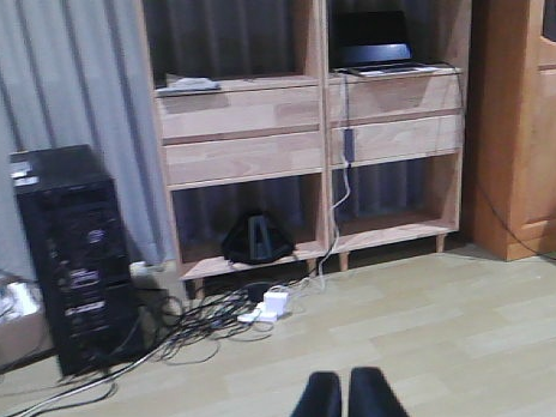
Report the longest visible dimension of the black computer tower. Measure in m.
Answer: 0.73m, roughly.
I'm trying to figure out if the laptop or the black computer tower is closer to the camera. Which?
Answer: The black computer tower is closer to the camera.
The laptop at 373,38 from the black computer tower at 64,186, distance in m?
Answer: Just about 1.28m.
